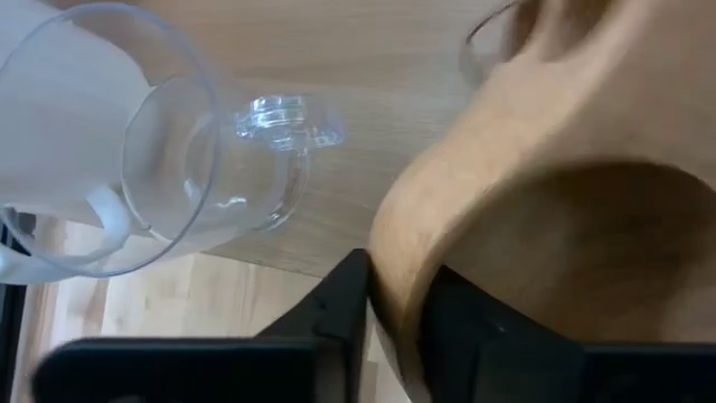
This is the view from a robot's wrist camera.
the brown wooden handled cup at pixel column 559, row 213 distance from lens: 11.8 cm
